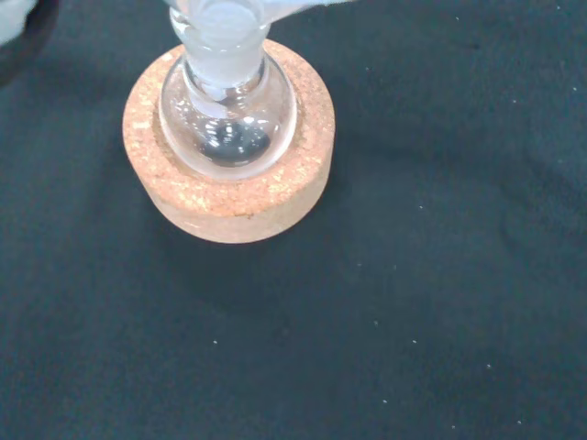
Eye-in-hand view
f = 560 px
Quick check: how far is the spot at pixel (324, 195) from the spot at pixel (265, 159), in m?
About 0.044 m, straight-line.
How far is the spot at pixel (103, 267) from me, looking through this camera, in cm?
I'd estimate 23.2 cm.
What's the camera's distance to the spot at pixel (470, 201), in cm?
24.7 cm, roughly.
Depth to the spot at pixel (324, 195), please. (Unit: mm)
246 mm, roughly.
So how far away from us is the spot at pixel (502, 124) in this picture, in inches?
Looks like 10.3 in.
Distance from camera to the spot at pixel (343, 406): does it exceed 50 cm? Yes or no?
No.
